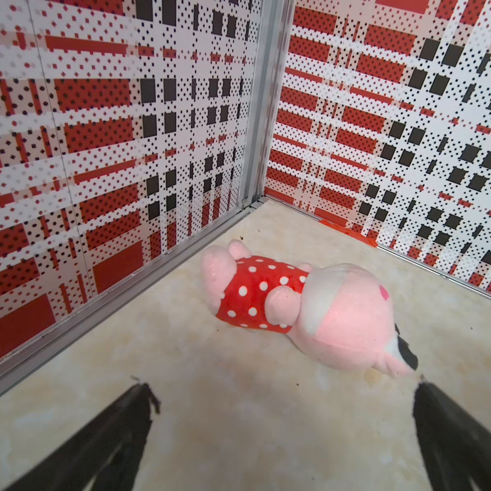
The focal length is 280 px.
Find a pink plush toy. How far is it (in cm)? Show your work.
Location: (329, 305)
Endpoints: (205, 287), (396, 327)
Size in the image = √((396 − 205)² + (327 − 287)²) = 195 px
Real size ≈ 17.0 cm
Depth = focal length × real size ÷ size in the image = 280 × 17.0 ÷ 195 = 24.4 cm
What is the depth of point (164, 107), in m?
0.318
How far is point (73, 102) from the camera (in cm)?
23.4
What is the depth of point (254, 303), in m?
0.248
